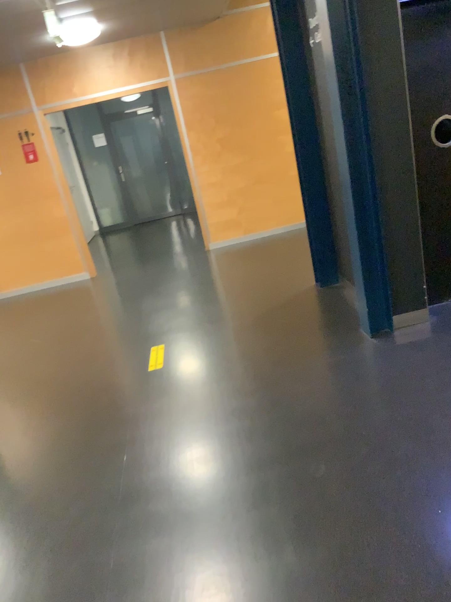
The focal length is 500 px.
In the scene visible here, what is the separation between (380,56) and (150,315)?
2.70 meters

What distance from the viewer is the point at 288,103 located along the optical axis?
3.82 m

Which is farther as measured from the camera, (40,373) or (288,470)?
(40,373)

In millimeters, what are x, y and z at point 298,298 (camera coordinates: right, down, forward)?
(595, 34, 4039)

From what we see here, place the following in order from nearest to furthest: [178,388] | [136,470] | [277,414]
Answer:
[136,470] < [277,414] < [178,388]

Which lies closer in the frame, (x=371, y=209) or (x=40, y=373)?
(x=371, y=209)

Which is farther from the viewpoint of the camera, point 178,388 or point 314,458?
point 178,388

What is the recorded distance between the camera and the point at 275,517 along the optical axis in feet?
6.27

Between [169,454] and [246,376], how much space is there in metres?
0.76

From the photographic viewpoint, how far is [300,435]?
236 cm

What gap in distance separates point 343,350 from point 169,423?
114 centimetres

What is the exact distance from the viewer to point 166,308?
4504 mm

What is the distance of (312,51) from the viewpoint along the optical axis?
350cm

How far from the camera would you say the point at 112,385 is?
3281 mm

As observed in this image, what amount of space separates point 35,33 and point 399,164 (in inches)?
138

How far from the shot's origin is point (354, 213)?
2.96 m

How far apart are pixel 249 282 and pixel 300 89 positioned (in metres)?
1.71

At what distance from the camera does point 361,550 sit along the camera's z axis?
169 centimetres

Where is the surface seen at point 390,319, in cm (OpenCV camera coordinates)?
(105, 16, 317)

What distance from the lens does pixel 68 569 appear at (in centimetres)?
190

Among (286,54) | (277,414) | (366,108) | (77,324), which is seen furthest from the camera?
(77,324)

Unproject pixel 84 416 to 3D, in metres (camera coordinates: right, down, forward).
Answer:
(-0.83, 0.72, 2.97)

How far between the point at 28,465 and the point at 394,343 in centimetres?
216
